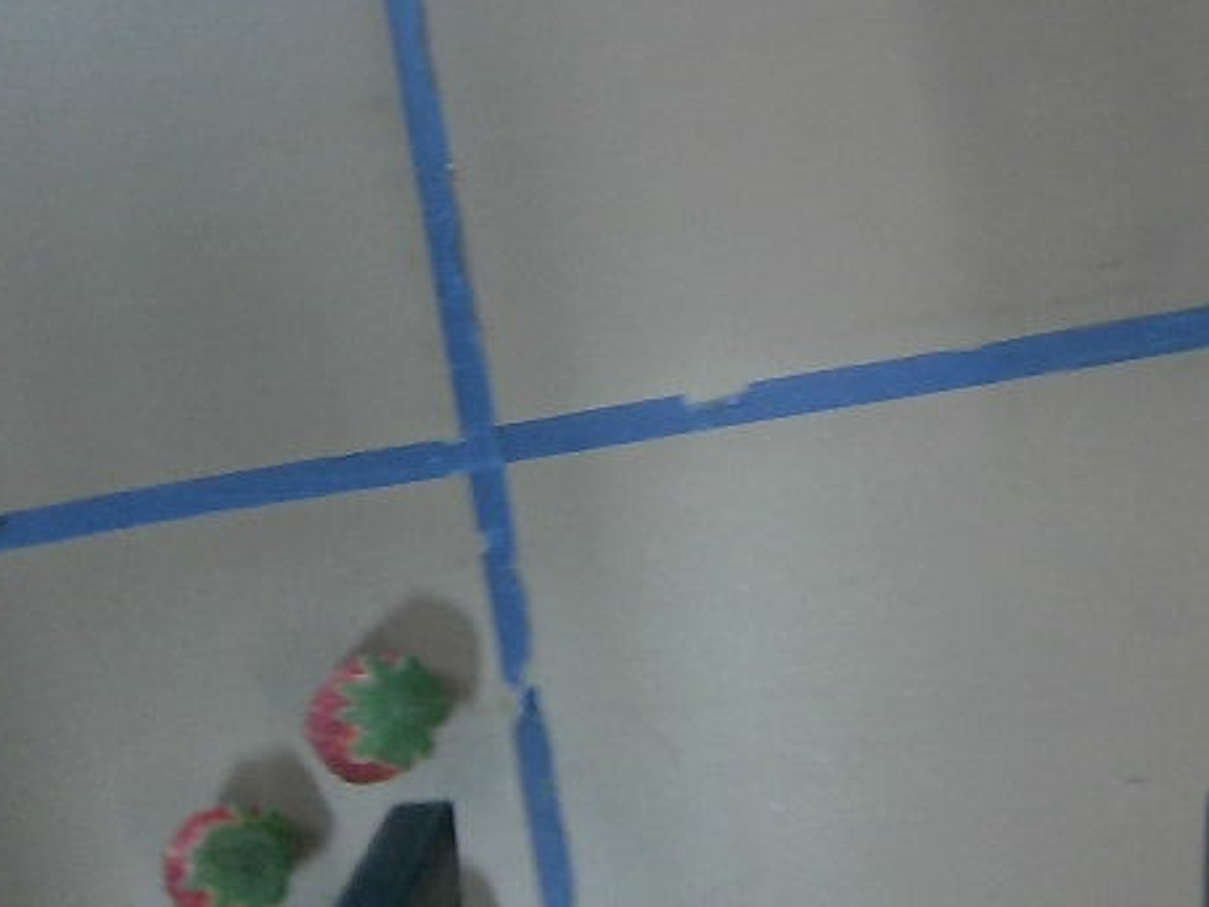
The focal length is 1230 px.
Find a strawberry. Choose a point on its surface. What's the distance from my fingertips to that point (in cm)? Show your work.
Where the fingertips would meet: pixel (824, 824), depth: about 16.0 cm
Strawberry: pixel (376, 709), depth: about 30.7 cm
Ahead = object depth - fingertip depth = 30.7 - 16.0 = 14.7 cm
Right of the fingertips: about -10.1 cm
Down from the fingertips: about 2.4 cm
Total distance = sqrt(ahead^2 + right^2 + down^2) = sqrt(14.7^2 + (-10.1)^2 + 2.4^2) = 18.0 cm
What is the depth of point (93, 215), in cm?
32.2
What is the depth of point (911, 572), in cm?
30.7
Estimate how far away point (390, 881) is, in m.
0.125
